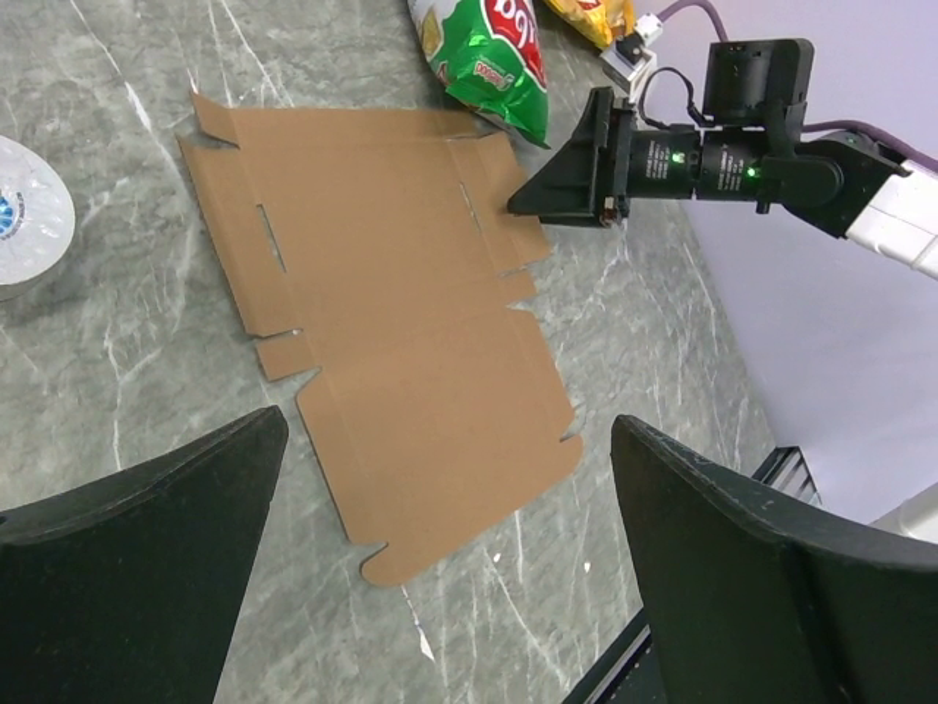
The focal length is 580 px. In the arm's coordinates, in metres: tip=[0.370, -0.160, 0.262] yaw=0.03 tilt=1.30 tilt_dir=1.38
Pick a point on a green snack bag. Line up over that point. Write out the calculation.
Green snack bag: at (479, 44)
Going straight down, the gripper lands at: (203, 495)
Offset right in the image ≈ 0.123 m
Offset up in the image ≈ 0.339 m
Image right, in the arm's axes = (cos(yaw), sin(yaw)) = (cos(0.03), sin(0.03)) = (1.000, 0.030)
Image up, in the arm's axes = (-sin(yaw), cos(yaw)) = (-0.030, 1.000)
Move = offset right * image right + offset up * image up = 0.123 * (1.000, 0.030) + 0.339 * (-0.030, 1.000) = (0.113, 0.343) m
Goal = tip + move = (0.370, -0.160) + (0.113, 0.343) = (0.483, 0.183) m
Distance to move = sqrt(0.113^2 + 0.343^2) = 0.361 m
Lined up before moving (within 0.02 m)? 0.361 >= 0.02, so no
